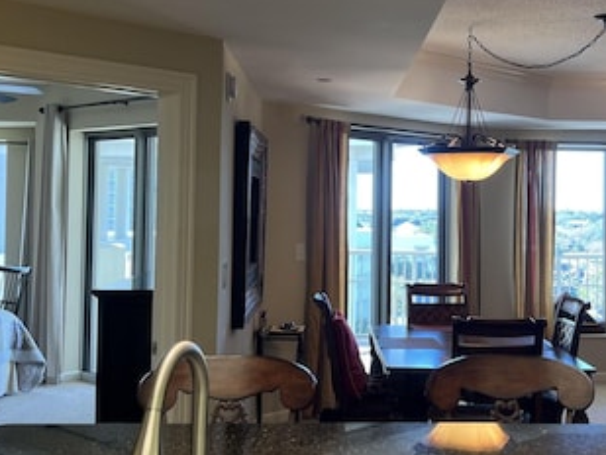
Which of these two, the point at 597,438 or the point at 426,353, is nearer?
the point at 597,438

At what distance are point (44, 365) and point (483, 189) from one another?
3847 millimetres

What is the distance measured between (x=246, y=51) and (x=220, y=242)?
3.01 ft

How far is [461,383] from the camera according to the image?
2247mm

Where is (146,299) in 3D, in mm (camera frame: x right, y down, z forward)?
(-721, 328, 3943)

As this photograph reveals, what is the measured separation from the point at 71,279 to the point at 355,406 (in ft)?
11.4

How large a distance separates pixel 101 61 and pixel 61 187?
3619 millimetres

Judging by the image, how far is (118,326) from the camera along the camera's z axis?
4.00 m

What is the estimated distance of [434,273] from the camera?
7039 millimetres

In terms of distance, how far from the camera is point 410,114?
6381 millimetres

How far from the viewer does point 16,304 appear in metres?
6.83

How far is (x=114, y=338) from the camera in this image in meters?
4.01

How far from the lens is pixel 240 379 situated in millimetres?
2247

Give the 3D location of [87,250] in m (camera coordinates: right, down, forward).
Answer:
(-1.72, 0.17, 6.83)

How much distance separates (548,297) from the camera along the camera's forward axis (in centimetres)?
711

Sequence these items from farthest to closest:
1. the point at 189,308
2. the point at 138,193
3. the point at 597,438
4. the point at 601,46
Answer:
the point at 138,193 → the point at 601,46 → the point at 189,308 → the point at 597,438

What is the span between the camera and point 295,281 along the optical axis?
615 cm

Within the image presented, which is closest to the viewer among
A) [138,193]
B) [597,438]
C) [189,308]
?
[597,438]

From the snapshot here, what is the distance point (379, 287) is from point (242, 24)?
379 cm

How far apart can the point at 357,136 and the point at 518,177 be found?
161 cm

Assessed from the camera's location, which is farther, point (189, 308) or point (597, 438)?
point (189, 308)

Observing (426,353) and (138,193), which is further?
(138,193)

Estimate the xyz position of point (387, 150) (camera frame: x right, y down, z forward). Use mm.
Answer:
(705, -646, 6776)
